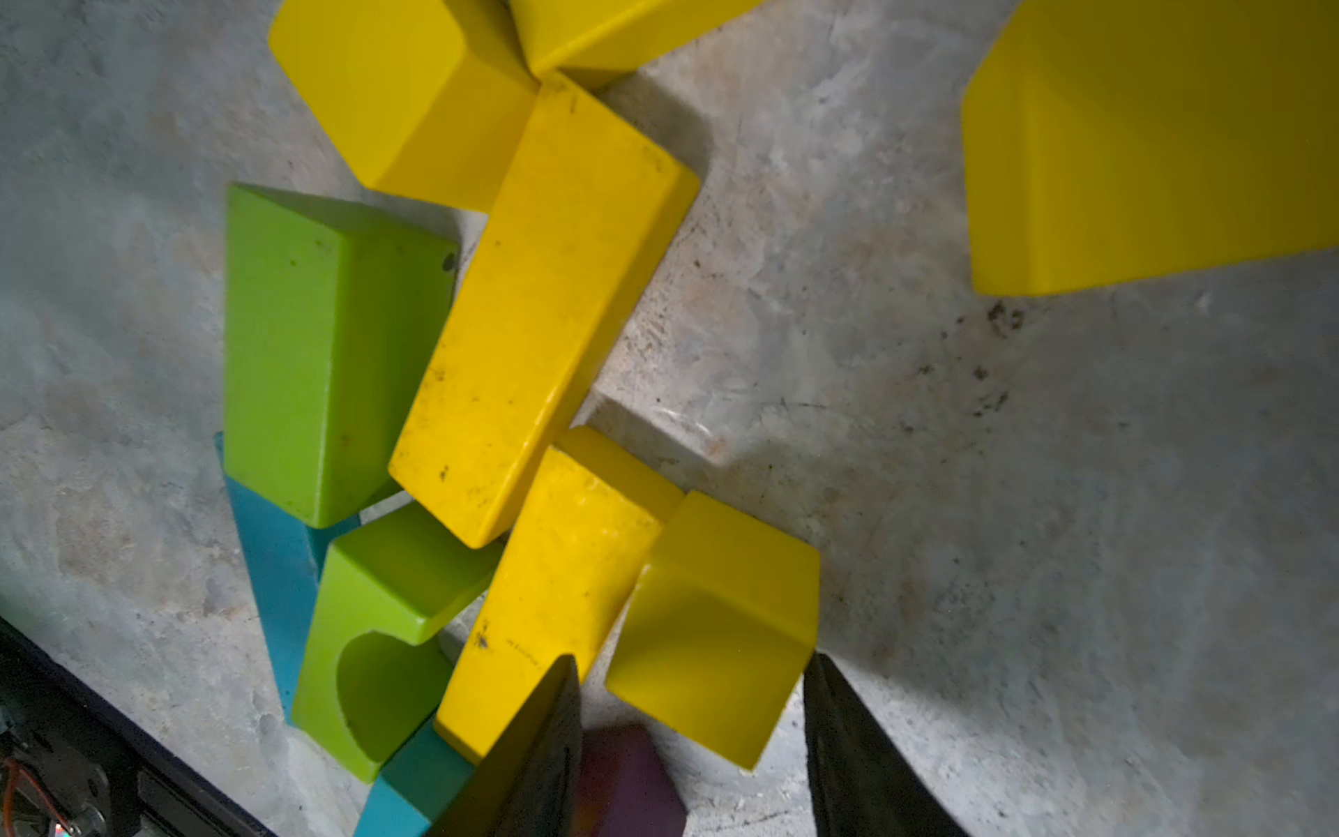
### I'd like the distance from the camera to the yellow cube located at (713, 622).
Roughly 3.1 in

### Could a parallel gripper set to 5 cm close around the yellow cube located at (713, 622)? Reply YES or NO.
YES

